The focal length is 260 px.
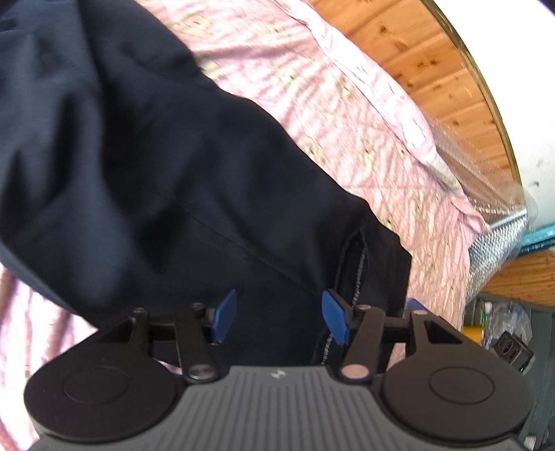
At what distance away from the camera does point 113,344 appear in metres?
0.062

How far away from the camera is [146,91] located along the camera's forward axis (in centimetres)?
19.7

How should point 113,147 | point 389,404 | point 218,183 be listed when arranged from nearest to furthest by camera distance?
point 389,404
point 113,147
point 218,183

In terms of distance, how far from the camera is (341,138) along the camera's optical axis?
351mm

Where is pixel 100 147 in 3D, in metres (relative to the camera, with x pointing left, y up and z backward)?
(0.134, 0.066, -0.148)

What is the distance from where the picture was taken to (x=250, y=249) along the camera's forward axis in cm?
24.6

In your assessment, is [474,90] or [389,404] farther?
[474,90]

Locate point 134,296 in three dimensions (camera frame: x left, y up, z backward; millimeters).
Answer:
(115, -48, -176)

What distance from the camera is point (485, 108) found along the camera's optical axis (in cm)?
37.6

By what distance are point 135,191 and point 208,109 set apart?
11.7 cm

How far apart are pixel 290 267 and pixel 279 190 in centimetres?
8.3

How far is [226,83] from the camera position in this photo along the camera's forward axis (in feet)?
0.844

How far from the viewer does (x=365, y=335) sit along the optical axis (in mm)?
78

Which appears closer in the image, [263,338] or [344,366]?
[344,366]

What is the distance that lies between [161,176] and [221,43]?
207mm

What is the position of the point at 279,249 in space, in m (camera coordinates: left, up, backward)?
(0.002, -0.014, -0.264)

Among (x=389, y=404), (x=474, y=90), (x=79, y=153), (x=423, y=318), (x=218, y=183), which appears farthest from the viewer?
(x=474, y=90)

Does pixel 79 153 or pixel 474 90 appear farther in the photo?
pixel 474 90

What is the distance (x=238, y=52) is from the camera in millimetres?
271

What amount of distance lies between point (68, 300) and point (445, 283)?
642mm

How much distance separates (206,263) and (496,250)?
0.821 meters

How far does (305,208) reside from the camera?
291 millimetres
